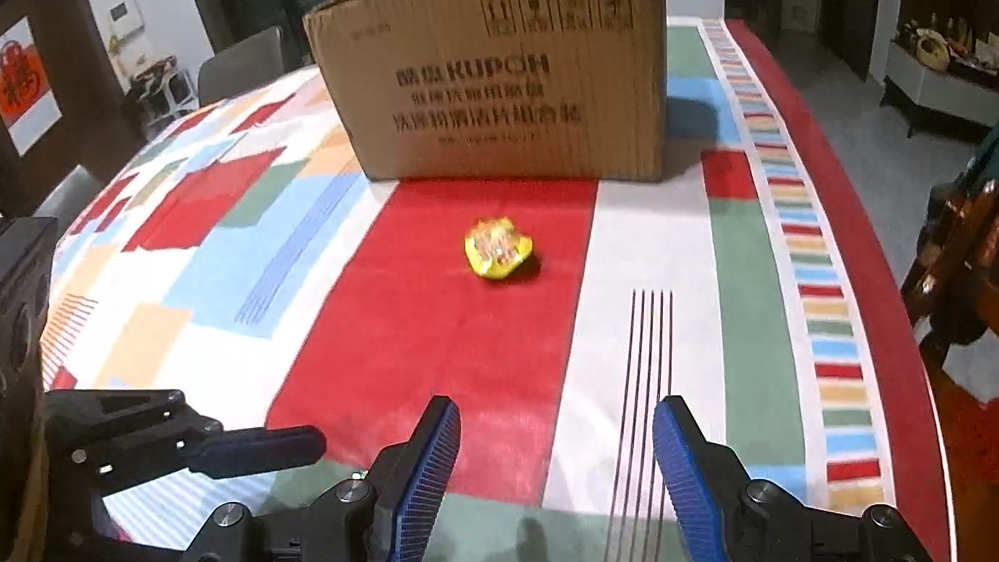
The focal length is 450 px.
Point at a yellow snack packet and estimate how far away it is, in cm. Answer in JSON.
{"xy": [495, 248], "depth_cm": 23.7}
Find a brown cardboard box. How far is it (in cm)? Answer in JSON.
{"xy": [523, 59], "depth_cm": 23.2}
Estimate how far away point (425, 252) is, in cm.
27.0
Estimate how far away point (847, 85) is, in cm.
197.1
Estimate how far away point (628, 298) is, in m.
0.223
